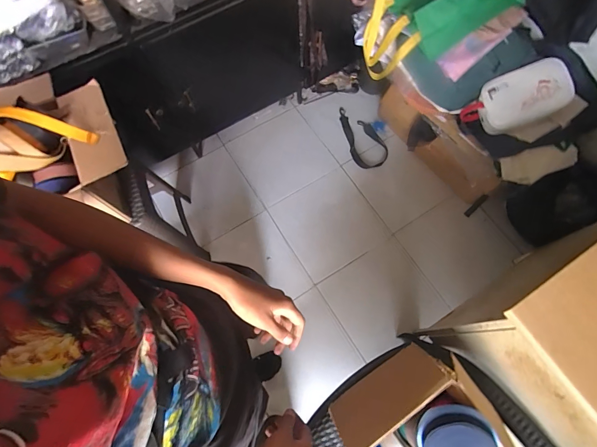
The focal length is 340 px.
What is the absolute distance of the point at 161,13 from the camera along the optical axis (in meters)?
0.942

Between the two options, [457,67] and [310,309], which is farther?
[310,309]

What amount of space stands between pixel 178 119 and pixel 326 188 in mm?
682

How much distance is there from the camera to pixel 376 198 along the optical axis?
1.553m

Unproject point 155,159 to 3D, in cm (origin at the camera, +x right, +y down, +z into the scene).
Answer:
(-60.6, -27.3, 146.2)

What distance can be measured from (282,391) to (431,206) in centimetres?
96.9

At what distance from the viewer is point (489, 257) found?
4.561 ft

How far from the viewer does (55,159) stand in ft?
2.599

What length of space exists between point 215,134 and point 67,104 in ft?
2.511

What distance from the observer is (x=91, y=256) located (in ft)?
1.208

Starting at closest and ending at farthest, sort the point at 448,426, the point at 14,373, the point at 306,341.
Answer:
the point at 14,373 < the point at 448,426 < the point at 306,341

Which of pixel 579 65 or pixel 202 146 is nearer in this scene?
pixel 579 65

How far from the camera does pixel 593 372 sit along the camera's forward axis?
56.6cm

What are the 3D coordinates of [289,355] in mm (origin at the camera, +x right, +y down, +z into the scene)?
(-31, 493, 1261)

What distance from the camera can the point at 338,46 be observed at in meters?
1.525

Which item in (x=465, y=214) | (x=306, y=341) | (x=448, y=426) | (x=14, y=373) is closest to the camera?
(x=14, y=373)

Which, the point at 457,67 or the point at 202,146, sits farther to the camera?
the point at 202,146

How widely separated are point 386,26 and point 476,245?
944mm

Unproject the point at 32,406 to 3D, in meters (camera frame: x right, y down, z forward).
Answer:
(-0.164, 0.113, 0.215)

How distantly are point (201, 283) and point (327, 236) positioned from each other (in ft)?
3.435

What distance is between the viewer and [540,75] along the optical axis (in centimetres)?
99.3

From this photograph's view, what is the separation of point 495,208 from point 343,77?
94.0 centimetres

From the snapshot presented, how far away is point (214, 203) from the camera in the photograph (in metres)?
1.562
